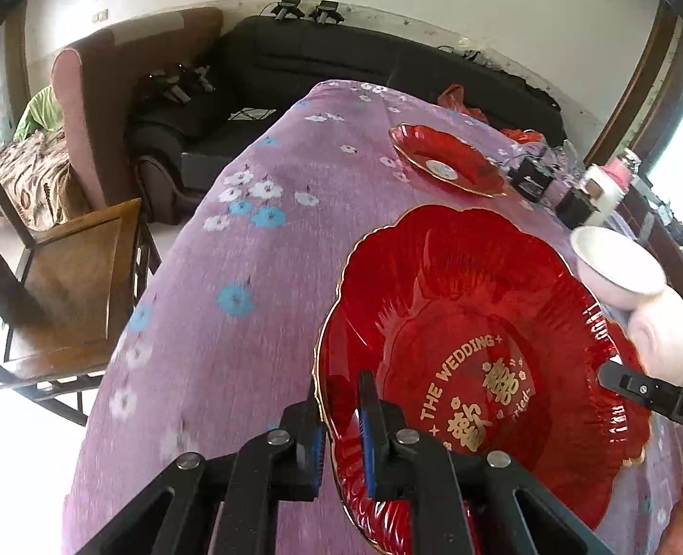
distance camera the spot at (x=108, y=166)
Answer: About 821mm from the camera.
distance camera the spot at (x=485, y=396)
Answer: About 149mm from the camera.
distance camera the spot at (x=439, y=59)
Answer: About 1062mm from the camera.
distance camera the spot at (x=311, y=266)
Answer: About 200mm from the camera.
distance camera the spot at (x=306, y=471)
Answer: About 64mm from the camera.
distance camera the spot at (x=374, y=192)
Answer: About 276mm from the camera.
